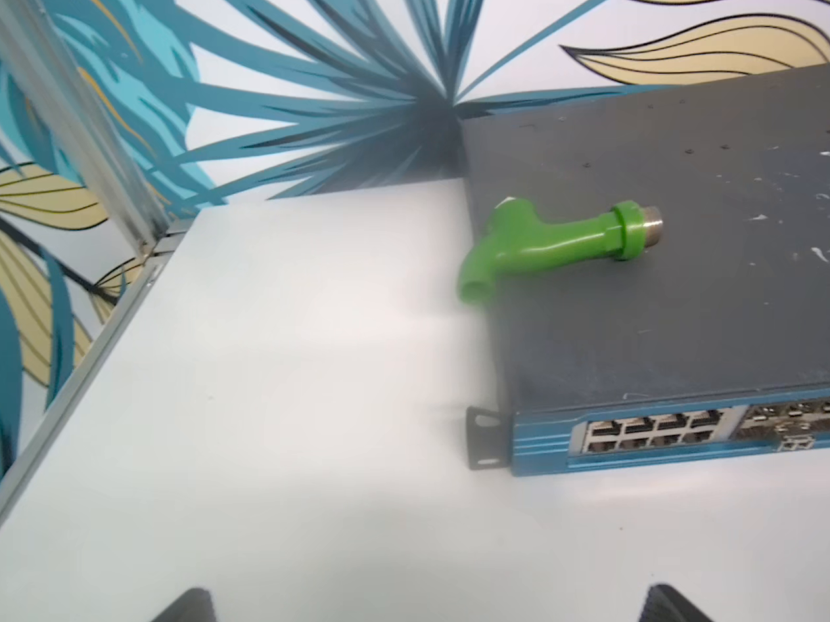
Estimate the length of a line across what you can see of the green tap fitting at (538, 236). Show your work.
Actual size ≈ 9.0 cm
Edge pixels: (465, 259), (641, 206)
Size in pixels = sqrt((641 - 465)^2 + (259 - 206)^2) = 184 px
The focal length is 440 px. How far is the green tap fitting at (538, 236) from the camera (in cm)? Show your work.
Depth = focal length * actual size / size in pixels = 440 * 9.0 / 184 = 21.5 cm
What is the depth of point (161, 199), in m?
0.444
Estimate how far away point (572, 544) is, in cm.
19.0
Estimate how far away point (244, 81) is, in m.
0.368
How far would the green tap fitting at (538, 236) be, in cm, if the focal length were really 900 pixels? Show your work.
Depth = focal length * actual size / size in pixels = 900 * 9.0 / 184 = 44.0 cm
